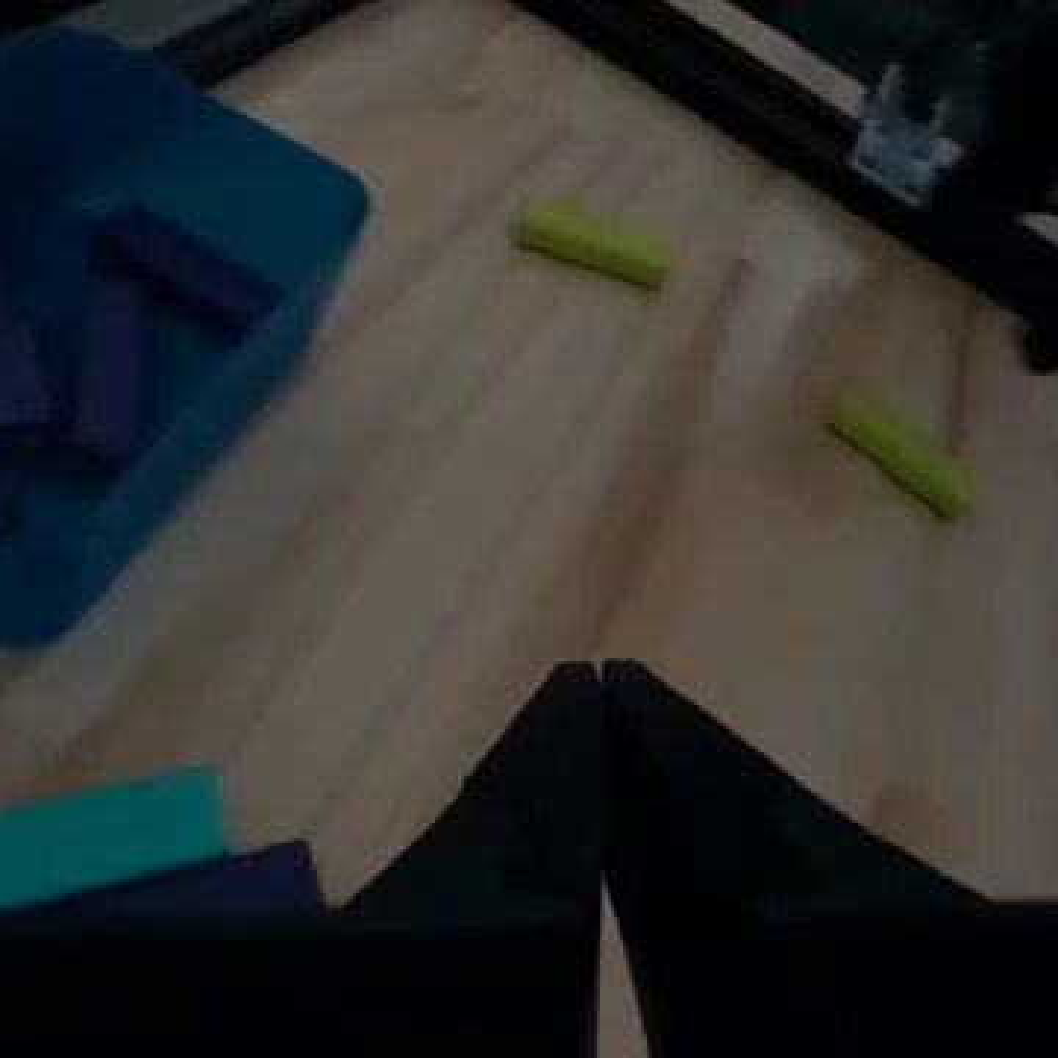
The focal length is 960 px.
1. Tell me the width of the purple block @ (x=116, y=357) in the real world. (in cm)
2.2cm
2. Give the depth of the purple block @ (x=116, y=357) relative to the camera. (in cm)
31.3cm
